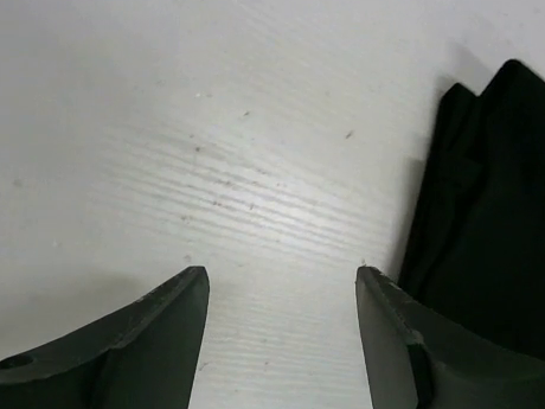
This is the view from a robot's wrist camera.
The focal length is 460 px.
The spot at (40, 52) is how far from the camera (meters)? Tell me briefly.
That's 0.172 metres.
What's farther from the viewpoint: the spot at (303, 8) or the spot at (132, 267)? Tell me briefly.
The spot at (303, 8) lies farther out.
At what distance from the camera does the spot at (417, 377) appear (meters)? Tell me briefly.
I'd say 0.074 metres.
